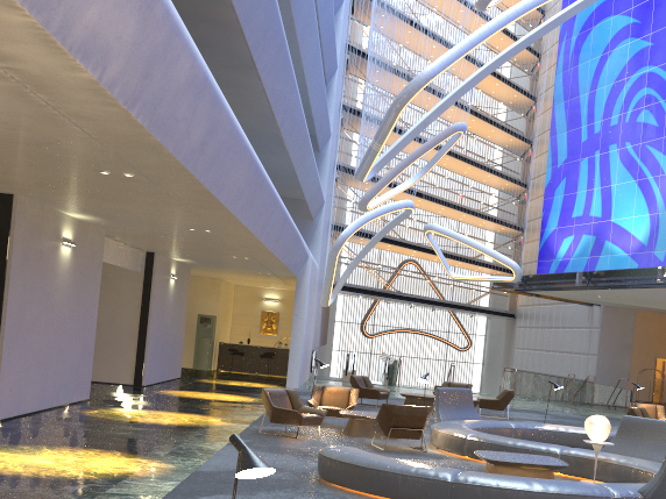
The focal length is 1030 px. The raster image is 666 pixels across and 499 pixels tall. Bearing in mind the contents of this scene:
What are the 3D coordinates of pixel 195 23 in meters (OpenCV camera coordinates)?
(-2.27, -3.74, 17.86)

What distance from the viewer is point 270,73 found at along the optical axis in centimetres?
1847

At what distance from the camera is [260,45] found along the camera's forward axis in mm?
16664

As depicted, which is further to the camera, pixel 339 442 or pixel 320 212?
pixel 320 212

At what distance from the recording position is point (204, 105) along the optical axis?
10.9 metres

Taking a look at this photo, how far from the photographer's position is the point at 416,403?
87.8ft

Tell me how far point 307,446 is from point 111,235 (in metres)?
8.65

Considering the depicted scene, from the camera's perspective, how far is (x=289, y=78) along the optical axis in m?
20.2

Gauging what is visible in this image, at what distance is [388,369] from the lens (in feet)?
128

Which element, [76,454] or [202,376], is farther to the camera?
[202,376]

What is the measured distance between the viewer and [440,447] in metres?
16.9

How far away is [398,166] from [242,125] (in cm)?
598

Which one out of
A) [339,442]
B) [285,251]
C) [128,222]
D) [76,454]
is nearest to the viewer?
[76,454]

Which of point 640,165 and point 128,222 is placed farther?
point 640,165

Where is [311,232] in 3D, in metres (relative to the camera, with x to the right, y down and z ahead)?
(-0.79, -0.64, 39.42)

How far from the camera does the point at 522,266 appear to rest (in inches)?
2364

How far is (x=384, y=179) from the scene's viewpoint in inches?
1202

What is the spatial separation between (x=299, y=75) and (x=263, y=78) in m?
12.7

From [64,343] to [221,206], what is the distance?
579cm

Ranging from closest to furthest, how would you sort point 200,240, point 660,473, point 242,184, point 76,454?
point 660,473, point 76,454, point 242,184, point 200,240

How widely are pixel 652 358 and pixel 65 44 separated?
4404 cm

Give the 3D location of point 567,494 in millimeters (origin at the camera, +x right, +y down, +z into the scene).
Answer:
(2474, 2592, 10590)

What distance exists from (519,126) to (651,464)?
47.6 metres
